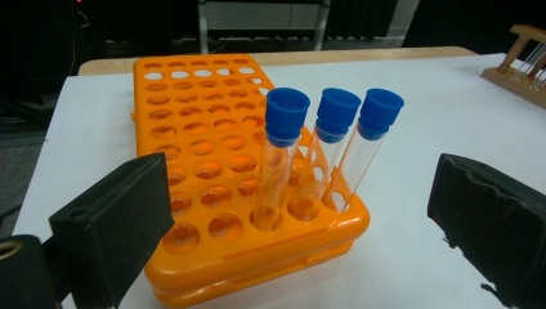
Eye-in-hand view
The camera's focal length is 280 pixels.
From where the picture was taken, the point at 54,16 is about 41.9 inches away.
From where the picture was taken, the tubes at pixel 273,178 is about 5.0 inches away.
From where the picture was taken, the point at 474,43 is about 47.1 inches away.
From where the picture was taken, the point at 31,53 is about 41.7 inches away.
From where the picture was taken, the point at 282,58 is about 19.6 inches away.
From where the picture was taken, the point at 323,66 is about 17.4 inches away.
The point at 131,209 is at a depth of 2.7 inches.
